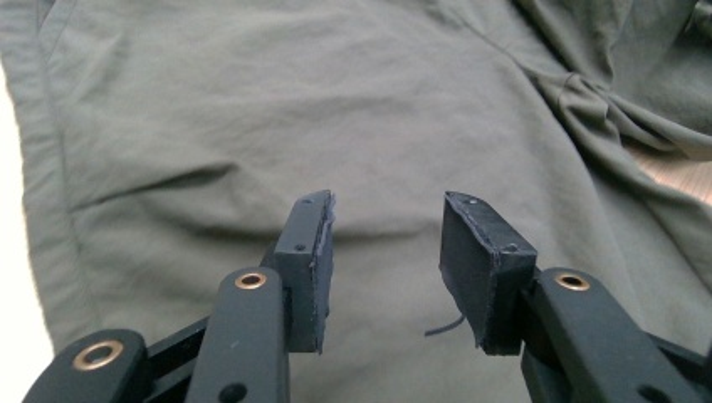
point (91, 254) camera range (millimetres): 135
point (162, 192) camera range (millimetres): 153
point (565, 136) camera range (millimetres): 227
